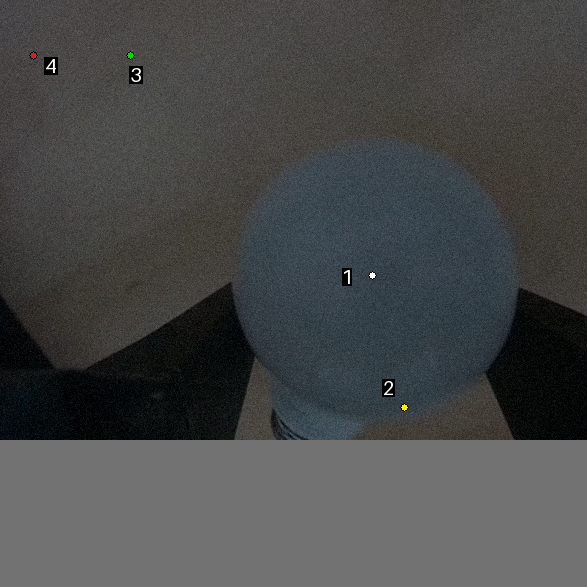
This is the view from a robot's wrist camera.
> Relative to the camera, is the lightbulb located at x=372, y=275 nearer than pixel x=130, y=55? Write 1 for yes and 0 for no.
1
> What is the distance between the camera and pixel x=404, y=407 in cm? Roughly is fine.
7 centimetres.
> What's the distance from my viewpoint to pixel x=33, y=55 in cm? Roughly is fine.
11 centimetres.
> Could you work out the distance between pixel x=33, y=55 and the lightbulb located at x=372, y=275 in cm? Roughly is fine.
10 centimetres.
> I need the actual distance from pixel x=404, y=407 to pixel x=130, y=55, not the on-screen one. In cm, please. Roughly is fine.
10 centimetres.
